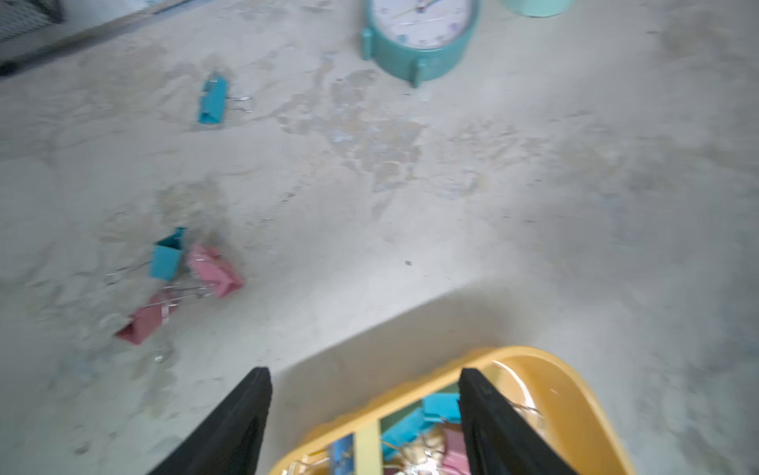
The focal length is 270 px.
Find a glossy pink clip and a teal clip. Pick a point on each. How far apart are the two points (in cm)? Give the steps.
Glossy pink clip: at (212, 269), depth ≈ 24.5 cm
Teal clip: at (167, 253), depth ≈ 23.8 cm
Gap across the image ≈ 3.9 cm
Depth gap = 24.5 - 23.8 = 0.7 cm
Distance = √(gap across the image² + depth gap²) = √(3.9² + 0.7²) = 4.0 cm
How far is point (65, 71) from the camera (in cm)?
31.5
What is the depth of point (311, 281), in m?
0.259
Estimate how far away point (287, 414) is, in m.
0.235
